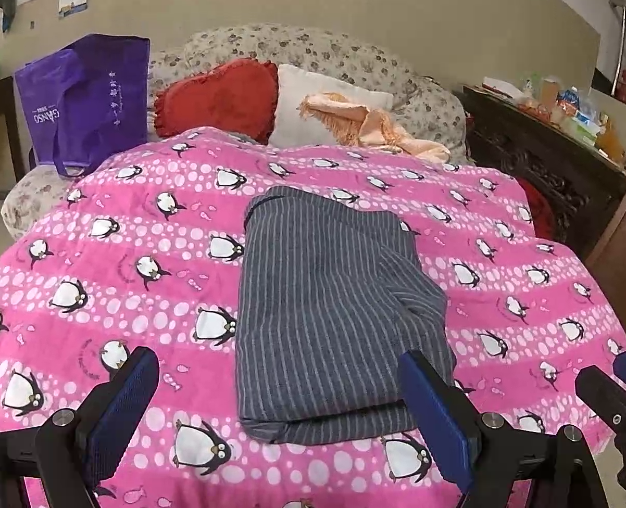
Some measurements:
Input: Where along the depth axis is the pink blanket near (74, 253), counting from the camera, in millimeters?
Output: The depth is 358 mm.
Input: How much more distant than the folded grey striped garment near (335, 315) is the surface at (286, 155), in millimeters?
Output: The surface at (286, 155) is 392 mm farther back.
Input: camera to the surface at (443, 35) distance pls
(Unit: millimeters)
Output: Close to 1181 mm.
